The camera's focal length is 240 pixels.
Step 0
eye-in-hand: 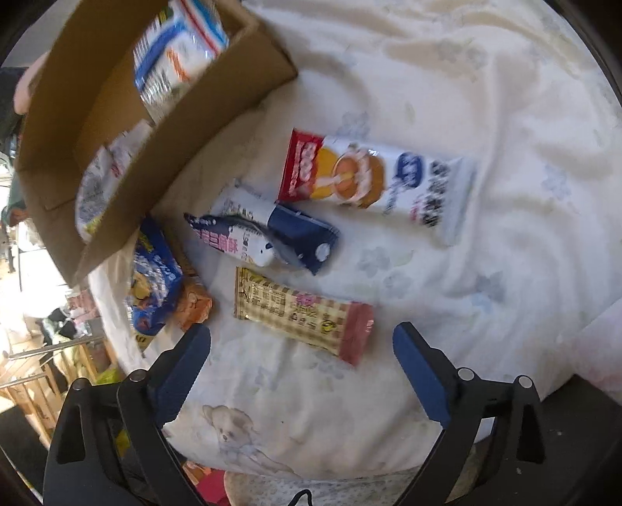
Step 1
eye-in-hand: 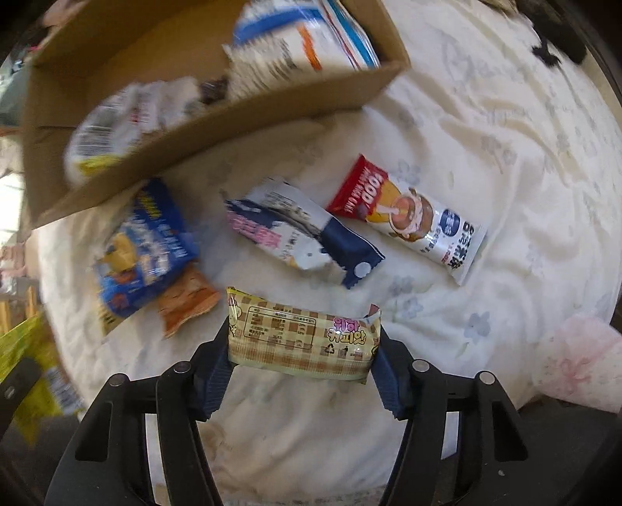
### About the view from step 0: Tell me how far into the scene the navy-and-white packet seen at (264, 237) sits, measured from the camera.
approx. 12.9 cm

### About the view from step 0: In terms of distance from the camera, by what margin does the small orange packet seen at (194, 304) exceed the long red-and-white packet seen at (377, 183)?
approx. 6.4 cm

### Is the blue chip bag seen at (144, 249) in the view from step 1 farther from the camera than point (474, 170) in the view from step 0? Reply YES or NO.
YES

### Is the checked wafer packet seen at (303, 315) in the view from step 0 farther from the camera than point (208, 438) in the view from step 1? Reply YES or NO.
NO

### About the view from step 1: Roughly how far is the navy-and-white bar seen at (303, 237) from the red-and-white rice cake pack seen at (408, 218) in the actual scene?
approx. 6.9 cm

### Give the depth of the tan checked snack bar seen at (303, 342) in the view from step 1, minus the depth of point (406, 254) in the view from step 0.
-2.4 cm

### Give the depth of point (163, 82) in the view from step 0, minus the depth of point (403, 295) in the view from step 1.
-5.9 cm

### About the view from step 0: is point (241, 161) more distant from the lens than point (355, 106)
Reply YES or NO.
YES

